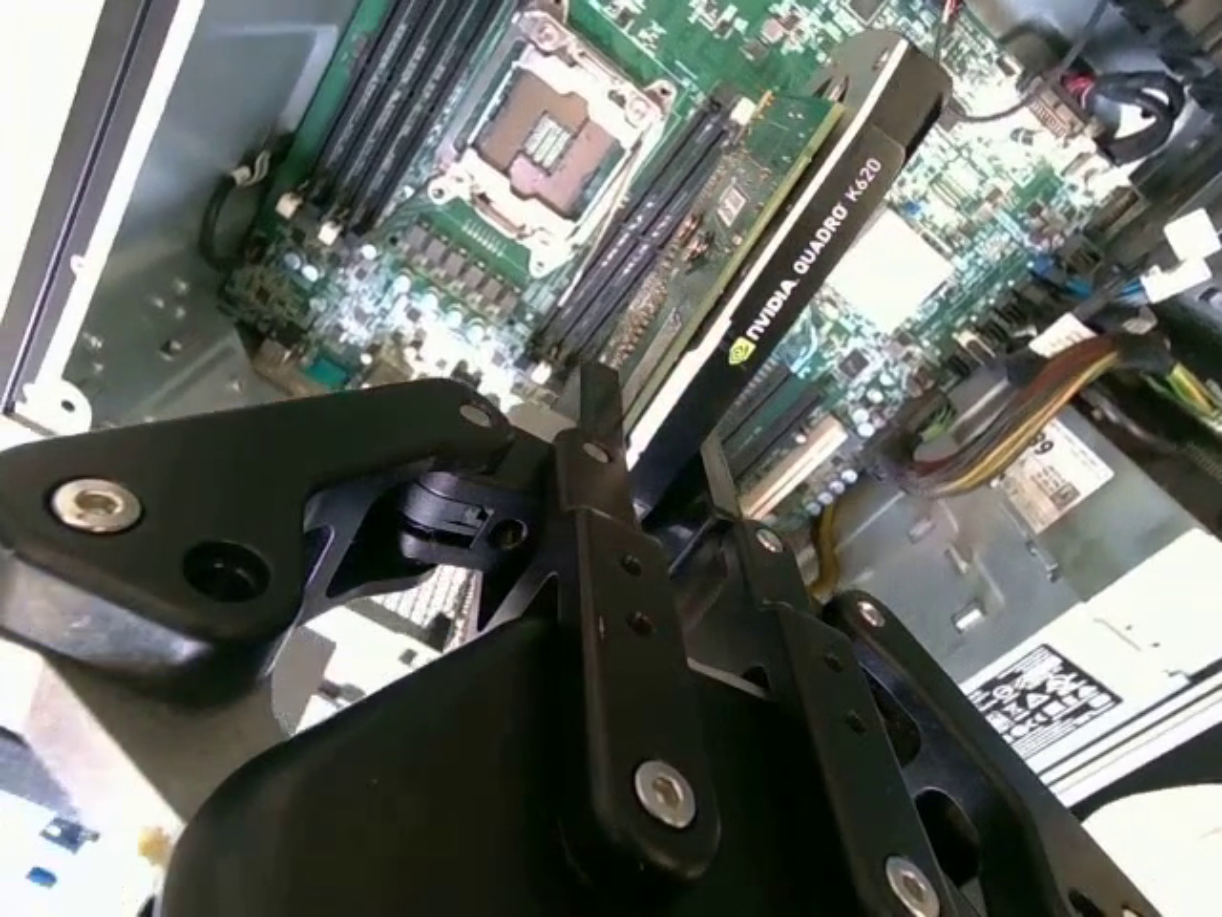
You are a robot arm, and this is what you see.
How wide must the gripper open to fit around the CPU socket at (554, 138)?
Answer: 77mm
